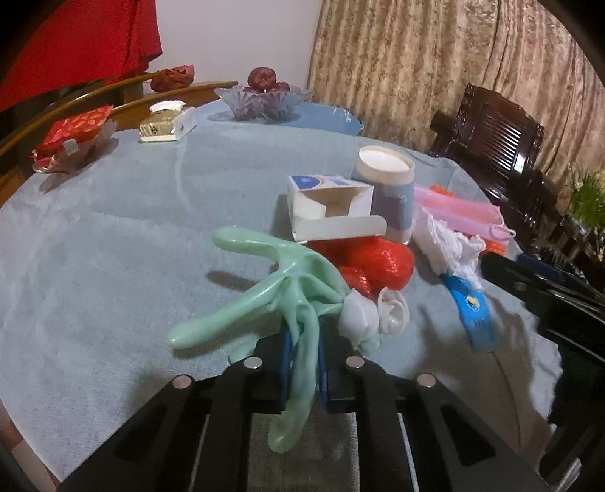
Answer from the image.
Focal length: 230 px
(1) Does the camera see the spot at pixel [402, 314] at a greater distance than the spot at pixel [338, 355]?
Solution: yes
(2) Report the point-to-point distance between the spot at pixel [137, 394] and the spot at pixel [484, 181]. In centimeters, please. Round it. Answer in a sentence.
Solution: The distance is about 156 centimetres.
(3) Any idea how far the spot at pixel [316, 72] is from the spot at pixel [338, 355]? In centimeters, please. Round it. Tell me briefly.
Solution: 259 centimetres or so.
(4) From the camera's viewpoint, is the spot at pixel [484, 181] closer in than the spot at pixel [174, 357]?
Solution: no
